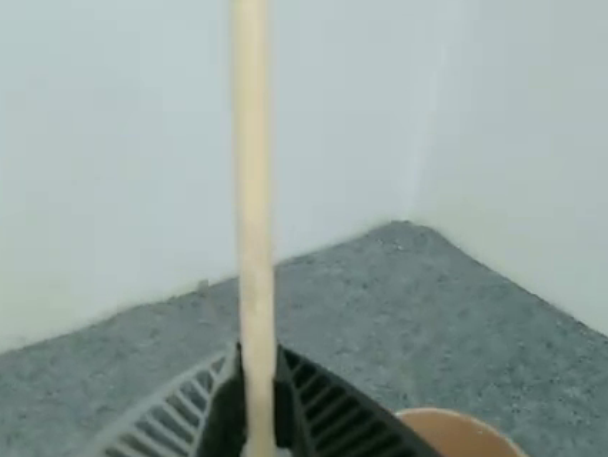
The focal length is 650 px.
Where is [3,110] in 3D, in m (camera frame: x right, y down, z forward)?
(-0.215, -0.084, 0.462)

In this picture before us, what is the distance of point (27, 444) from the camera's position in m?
0.356

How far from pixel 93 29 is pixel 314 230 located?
10.38 inches

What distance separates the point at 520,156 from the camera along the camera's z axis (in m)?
0.660

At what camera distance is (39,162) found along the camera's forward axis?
1.618 ft

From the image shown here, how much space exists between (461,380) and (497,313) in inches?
4.10

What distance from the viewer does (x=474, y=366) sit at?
52.6 cm

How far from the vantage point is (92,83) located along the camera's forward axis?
49.2 cm

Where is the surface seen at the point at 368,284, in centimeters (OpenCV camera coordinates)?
(5.6, 4.9, 56.1)

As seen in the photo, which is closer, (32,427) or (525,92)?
(32,427)

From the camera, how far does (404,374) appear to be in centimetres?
49.3

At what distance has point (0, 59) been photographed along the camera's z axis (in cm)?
44.4

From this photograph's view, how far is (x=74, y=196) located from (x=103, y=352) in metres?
0.157

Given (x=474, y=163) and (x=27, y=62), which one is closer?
(x=27, y=62)

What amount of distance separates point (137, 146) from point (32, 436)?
0.258 meters

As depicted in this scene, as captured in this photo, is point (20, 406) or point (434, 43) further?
point (434, 43)

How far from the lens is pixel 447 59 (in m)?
0.690

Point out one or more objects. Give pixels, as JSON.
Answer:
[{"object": "paper cup", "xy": [485, 454]}, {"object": "chopstick", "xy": [253, 163]}]
